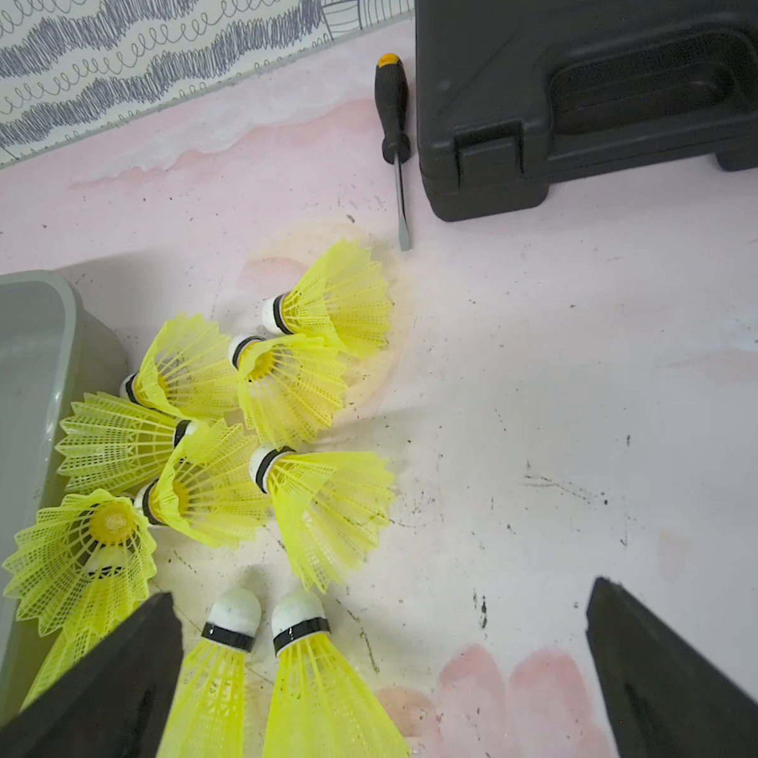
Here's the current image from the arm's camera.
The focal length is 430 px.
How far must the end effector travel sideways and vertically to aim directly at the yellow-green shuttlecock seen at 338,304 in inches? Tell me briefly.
Roughly 1.0 in left and 0.6 in up.
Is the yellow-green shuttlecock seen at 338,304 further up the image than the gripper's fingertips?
Yes.
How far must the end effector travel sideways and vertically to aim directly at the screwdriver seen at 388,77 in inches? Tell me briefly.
Roughly 0.1 in right and 5.1 in up.
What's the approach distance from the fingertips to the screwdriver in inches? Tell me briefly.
About 12.0 in.
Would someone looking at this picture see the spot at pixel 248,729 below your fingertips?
Yes.
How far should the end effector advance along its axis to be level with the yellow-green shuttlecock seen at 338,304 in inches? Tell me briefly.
Around 6.2 in forward.
